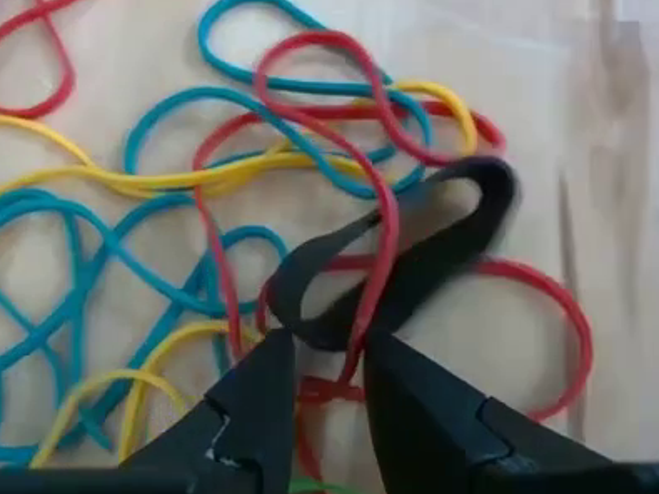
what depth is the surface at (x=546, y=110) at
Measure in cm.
Maybe 14.4 cm.

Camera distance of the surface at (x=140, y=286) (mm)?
That's 125 mm.

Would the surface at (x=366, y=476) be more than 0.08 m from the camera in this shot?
Yep

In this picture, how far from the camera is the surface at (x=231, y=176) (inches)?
The depth is 5.2 in.

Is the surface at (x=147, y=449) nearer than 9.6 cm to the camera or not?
Yep

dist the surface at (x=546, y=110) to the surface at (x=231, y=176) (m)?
It comes to 0.082 m.

